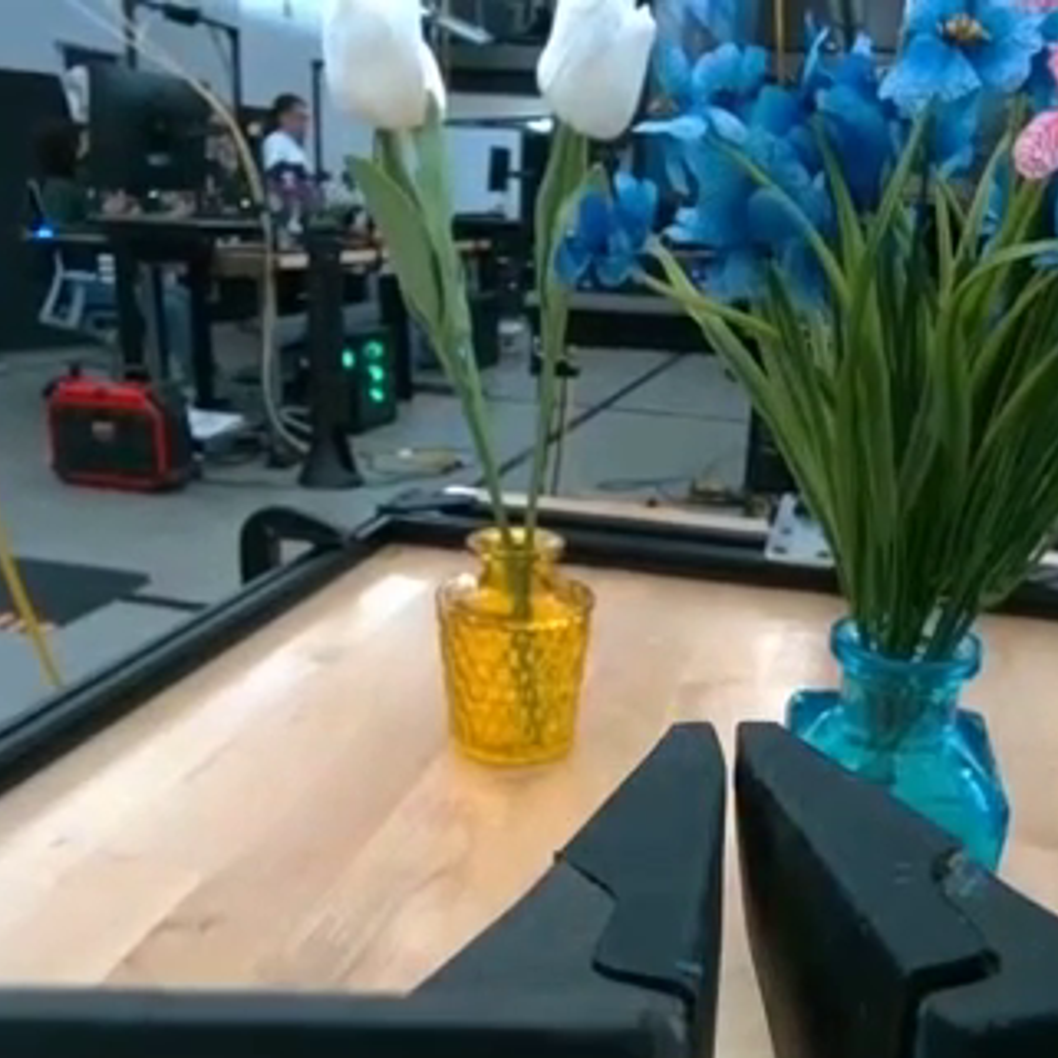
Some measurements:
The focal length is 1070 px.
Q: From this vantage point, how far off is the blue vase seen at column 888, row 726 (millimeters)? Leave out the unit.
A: 328
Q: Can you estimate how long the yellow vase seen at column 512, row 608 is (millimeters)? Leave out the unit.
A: 108
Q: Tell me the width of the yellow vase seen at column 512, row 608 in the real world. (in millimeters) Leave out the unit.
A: 67
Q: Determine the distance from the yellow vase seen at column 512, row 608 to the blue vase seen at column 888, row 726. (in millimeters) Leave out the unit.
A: 215
